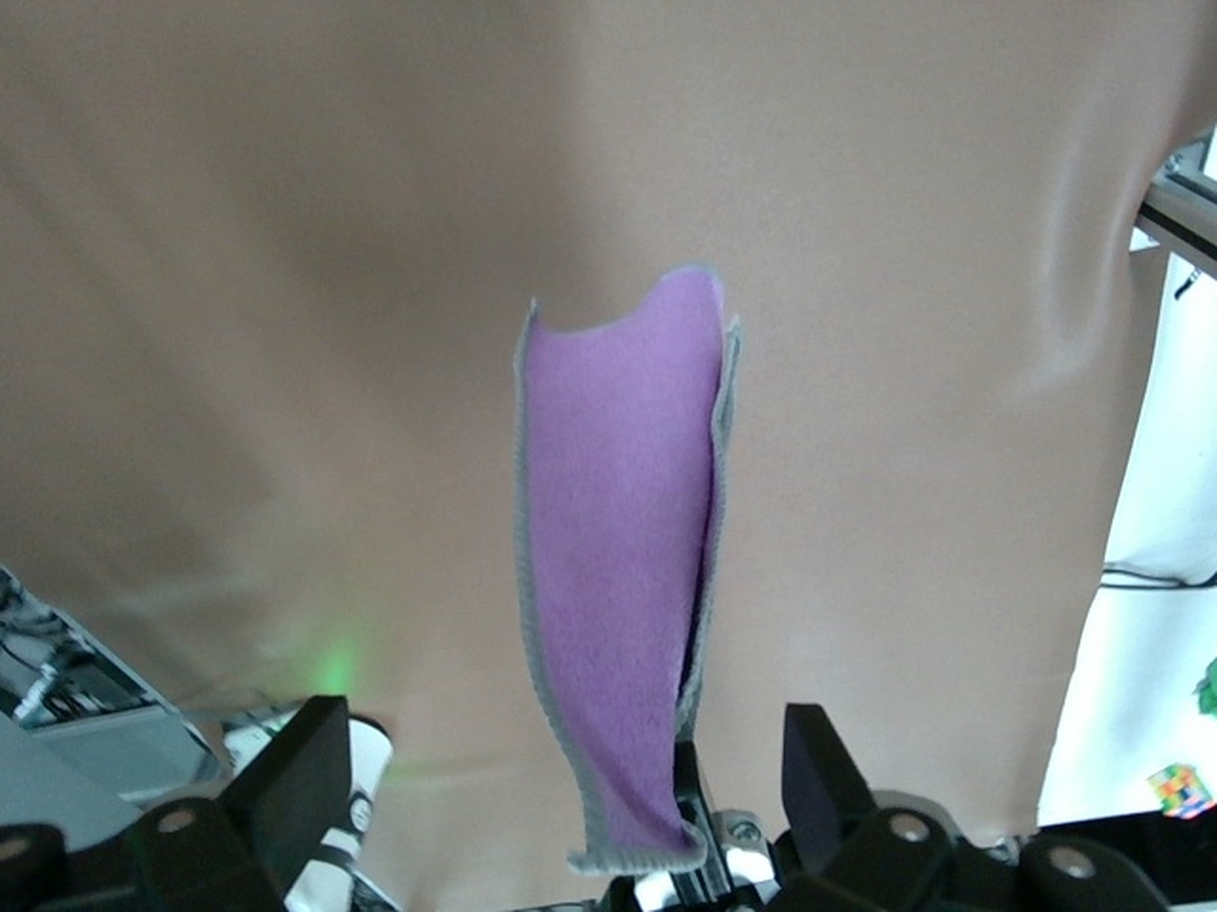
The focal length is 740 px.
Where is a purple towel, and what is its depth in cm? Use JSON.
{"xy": [618, 627], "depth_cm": 20.6}
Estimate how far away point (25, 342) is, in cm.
61.6
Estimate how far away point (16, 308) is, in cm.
59.7
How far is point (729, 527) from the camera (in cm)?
78.9
